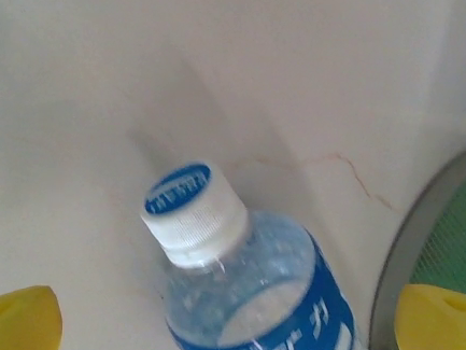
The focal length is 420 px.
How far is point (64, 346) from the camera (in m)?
0.161
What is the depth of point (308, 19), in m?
0.191
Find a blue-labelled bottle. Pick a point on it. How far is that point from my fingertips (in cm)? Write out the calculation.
Where the fingertips would meet: at (227, 307), depth: about 9.4 cm
Blue-labelled bottle: at (258, 312), depth: about 13.2 cm
Ahead = object depth - fingertip depth = 13.2 - 9.4 = 3.8 cm
Right of the fingertips: about 1.0 cm
Down from the fingertips: about 1.6 cm
Distance = sqrt(ahead^2 + right^2 + down^2) = sqrt(3.8^2 + 1.0^2 + 1.6^2) = 4.2 cm
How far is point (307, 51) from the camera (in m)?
0.195
